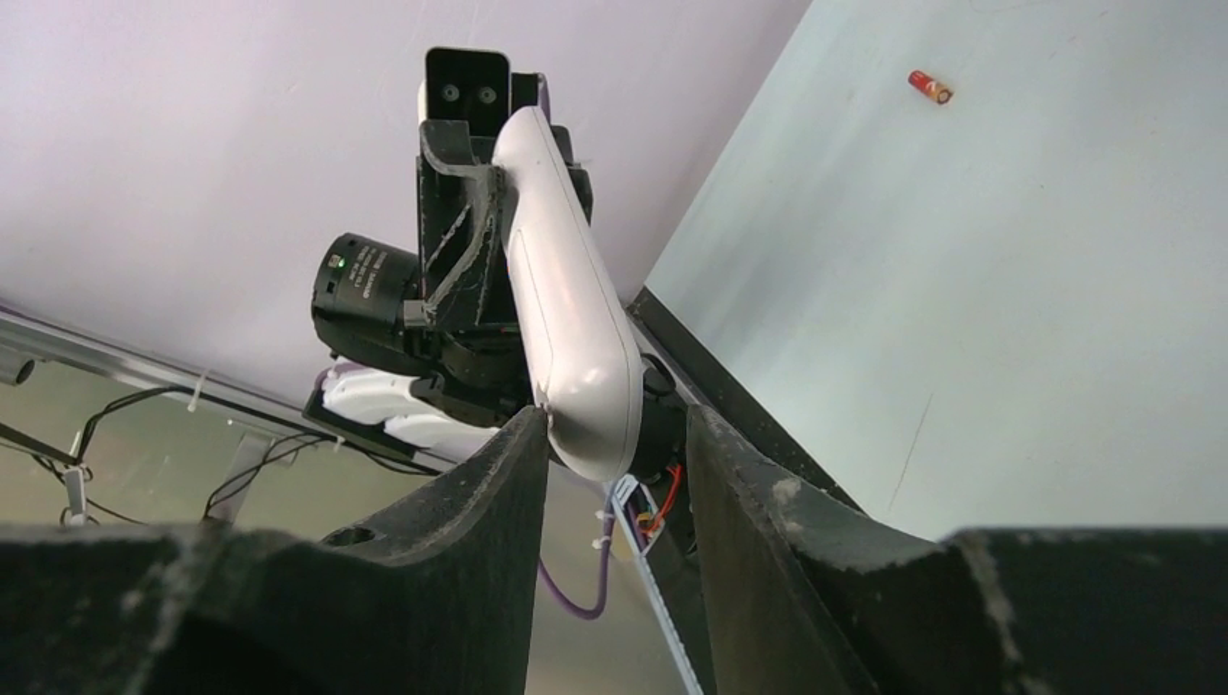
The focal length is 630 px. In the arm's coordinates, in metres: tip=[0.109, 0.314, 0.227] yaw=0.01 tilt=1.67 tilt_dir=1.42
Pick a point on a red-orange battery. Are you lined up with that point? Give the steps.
Red-orange battery: at (930, 87)
Where the gripper would land if it went straight down: (617, 421)
Offset right in the picture ≈ 0.093 m
Offset up in the picture ≈ 0.329 m
Picture right, in the arm's axes = (cos(yaw), sin(yaw)) = (cos(0.01), sin(0.01)) = (1.000, 0.010)
Picture up, in the arm's axes = (-sin(yaw), cos(yaw)) = (-0.010, 1.000)
Move = offset right × picture right + offset up × picture up = 0.093 × (1.000, 0.010) + 0.329 × (-0.010, 1.000) = (0.090, 0.330) m
New position = tip + move = (0.109, 0.314) + (0.090, 0.330) = (0.199, 0.644) m
Distance to move = √(0.090² + 0.330²) = 0.342 m
Lined up (within 0.02 m)? 0.342 ≥ 0.02, so no
